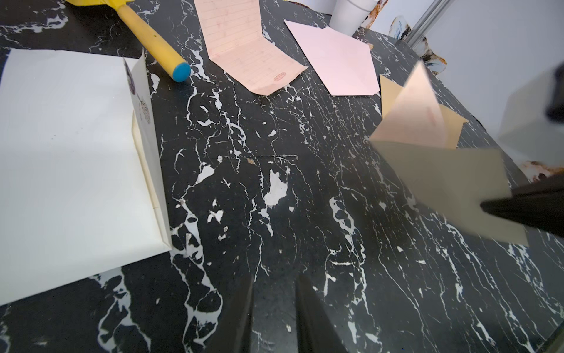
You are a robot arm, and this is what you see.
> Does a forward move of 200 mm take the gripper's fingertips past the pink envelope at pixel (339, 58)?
no
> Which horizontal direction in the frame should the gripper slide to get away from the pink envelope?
left
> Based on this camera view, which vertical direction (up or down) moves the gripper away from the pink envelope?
down
